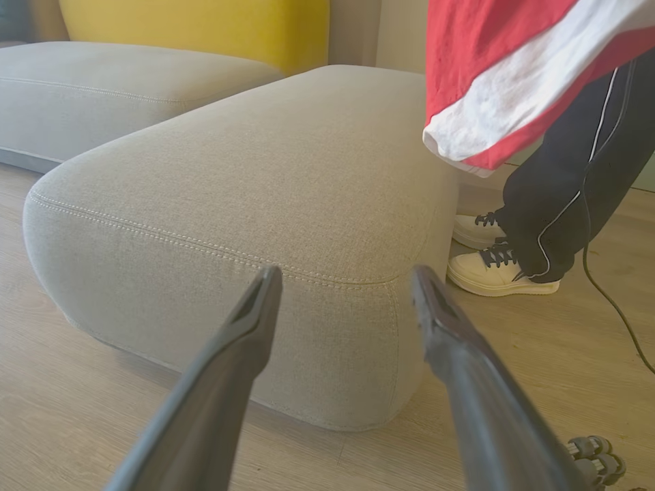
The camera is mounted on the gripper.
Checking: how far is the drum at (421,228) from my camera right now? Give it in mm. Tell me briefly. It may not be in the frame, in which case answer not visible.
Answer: not visible
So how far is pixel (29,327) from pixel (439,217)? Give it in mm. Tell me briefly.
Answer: 793 millimeters
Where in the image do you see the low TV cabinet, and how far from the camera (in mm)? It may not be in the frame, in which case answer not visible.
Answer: not visible
